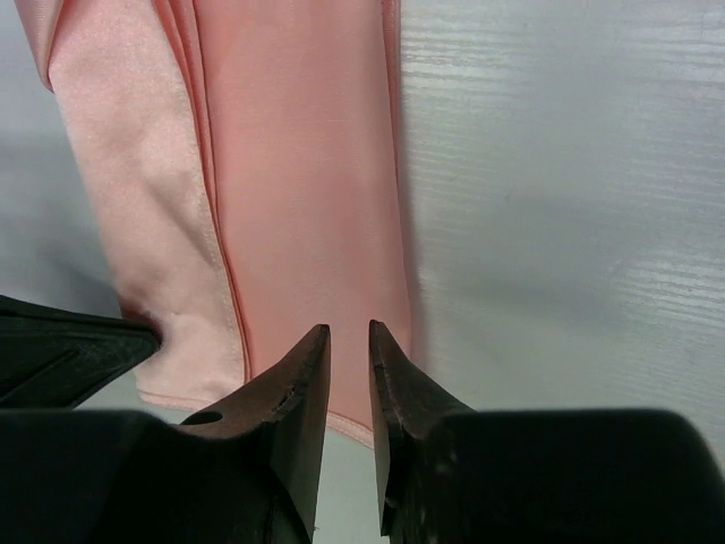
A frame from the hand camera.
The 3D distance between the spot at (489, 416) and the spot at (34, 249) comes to 340 mm.
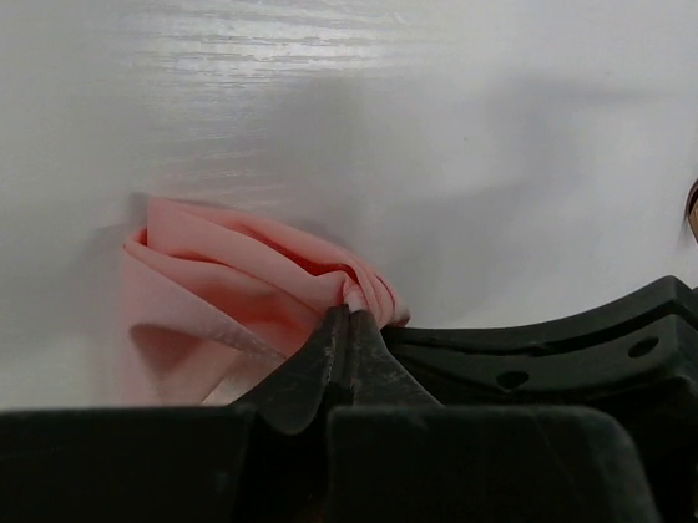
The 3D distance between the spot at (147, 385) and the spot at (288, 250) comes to 61 mm.
